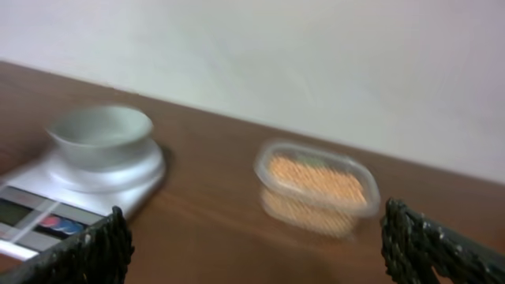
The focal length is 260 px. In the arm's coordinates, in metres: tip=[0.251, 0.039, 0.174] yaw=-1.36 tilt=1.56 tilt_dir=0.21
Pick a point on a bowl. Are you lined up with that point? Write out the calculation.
Bowl: at (102, 135)
Where the gripper would land if lowered vertically: below the picture
Gap right in the picture ≈ -0.210 m
Gap up in the picture ≈ 0.280 m
Picture right, in the arm's axes = (cos(yaw), sin(yaw)) = (cos(-1.36), sin(-1.36)) = (0.209, -0.978)
Picture up, in the arm's axes = (-sin(yaw), cos(yaw)) = (0.978, 0.209)
Move = gap right × picture right + gap up × picture up = -0.210 × (0.209, -0.978) + 0.280 × (0.978, 0.209) = (0.230, 0.264) m
Target = tip + move = (0.251, 0.039) + (0.230, 0.264) = (0.481, 0.303) m
Distance to move = √(0.230² + 0.264²) = 0.350 m
Lined up (within 0.02 m)? 0.350 ≥ 0.02, so no
